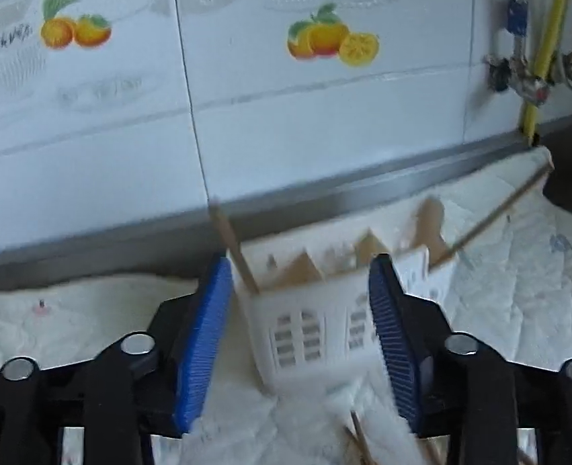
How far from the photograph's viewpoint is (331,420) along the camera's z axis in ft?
1.15

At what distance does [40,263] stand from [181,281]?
158 mm

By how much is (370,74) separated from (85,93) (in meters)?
0.29

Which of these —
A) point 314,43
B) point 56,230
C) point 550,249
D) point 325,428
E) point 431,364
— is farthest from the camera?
point 550,249

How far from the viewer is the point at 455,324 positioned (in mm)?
420

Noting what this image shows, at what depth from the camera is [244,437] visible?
13.44 inches

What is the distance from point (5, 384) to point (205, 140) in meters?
0.35

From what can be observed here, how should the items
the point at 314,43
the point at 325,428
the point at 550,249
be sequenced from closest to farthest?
the point at 325,428 → the point at 314,43 → the point at 550,249

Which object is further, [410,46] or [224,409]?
[410,46]

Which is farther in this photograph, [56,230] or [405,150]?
[405,150]

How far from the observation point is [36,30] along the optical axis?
282 millimetres

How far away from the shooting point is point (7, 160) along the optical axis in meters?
0.34

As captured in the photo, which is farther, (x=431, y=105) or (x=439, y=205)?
(x=431, y=105)

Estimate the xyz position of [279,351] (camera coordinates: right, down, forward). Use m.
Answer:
(-0.006, 0.100, 0.335)

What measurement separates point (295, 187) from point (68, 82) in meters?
0.26

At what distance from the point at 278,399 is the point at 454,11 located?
1.482 ft

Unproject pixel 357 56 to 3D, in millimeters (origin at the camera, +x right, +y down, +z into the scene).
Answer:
(74, -179, 392)

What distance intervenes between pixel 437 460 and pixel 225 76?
15.54 inches

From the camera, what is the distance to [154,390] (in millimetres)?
75

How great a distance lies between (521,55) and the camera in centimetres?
41.2

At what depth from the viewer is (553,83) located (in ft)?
1.60

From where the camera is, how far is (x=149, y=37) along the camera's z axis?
32.1 centimetres

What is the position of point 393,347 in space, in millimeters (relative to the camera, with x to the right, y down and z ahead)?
(25, 28, 94)
